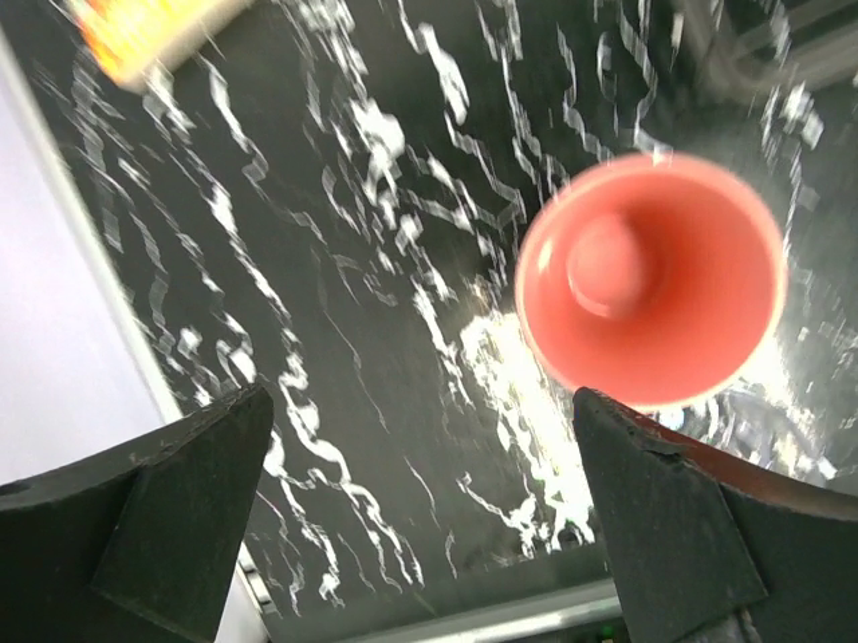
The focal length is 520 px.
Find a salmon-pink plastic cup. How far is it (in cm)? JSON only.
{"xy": [650, 275], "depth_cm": 29.4}
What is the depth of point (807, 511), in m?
0.06
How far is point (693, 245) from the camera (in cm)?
23.5
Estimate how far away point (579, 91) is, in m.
0.29
